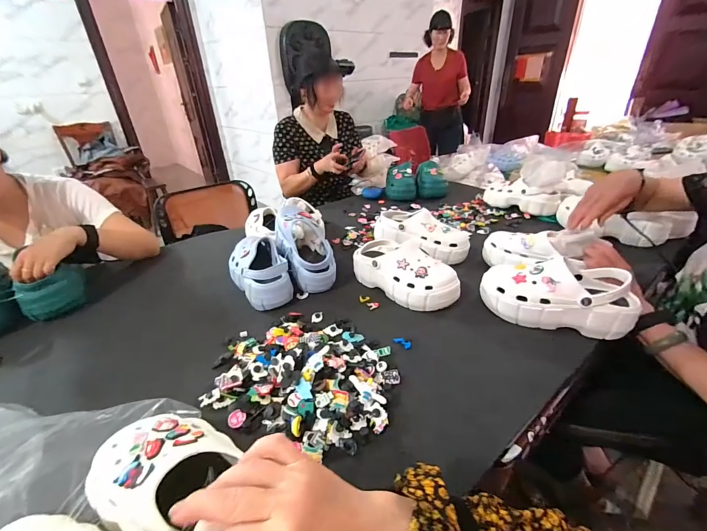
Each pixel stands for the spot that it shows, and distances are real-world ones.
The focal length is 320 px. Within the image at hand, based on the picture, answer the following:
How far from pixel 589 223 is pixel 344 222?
0.786 meters

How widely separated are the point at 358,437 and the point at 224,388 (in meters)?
0.224

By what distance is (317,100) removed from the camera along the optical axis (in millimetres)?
1453

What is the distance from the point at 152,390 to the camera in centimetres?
59.6

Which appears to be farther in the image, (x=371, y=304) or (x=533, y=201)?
(x=533, y=201)

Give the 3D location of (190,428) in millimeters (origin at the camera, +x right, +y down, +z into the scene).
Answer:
(-195, 196, 386)

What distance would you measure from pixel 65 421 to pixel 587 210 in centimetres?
92.9

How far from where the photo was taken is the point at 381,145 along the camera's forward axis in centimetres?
219.3

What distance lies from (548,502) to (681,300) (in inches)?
29.81

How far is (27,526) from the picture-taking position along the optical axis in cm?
29.3

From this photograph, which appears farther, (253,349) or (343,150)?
(343,150)

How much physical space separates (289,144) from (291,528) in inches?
58.60

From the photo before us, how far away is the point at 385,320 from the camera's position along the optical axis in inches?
26.83

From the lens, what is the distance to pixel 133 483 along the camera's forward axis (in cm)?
31.3

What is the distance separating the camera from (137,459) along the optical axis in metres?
0.337

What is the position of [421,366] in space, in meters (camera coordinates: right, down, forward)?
(0.134, 0.200, 0.638)

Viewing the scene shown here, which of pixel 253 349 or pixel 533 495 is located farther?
pixel 533 495

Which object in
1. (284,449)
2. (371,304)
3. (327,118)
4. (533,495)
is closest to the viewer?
(284,449)

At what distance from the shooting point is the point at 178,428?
379mm

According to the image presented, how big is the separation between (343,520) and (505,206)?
117.9cm

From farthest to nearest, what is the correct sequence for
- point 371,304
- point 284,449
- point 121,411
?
point 371,304 > point 121,411 > point 284,449

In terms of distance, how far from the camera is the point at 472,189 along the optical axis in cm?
158.2

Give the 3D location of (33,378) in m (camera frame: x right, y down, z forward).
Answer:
(-0.578, 0.205, 0.582)
